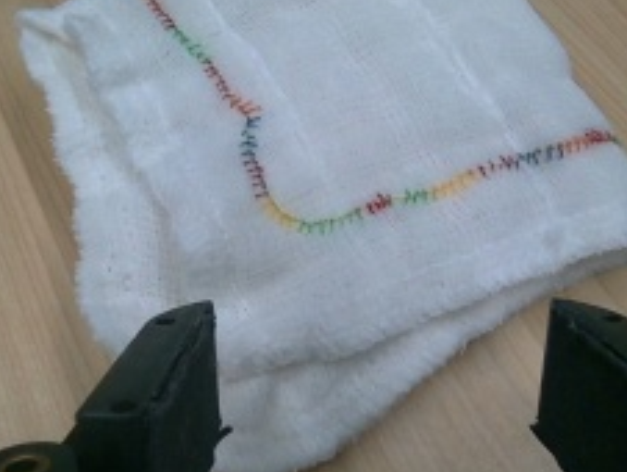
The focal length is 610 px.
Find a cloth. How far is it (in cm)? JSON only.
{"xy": [348, 167], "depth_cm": 15.2}
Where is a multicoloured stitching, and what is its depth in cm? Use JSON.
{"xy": [553, 154], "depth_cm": 15.6}
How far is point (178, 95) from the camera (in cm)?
15.3
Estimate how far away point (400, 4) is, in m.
0.163
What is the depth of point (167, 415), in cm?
7.1
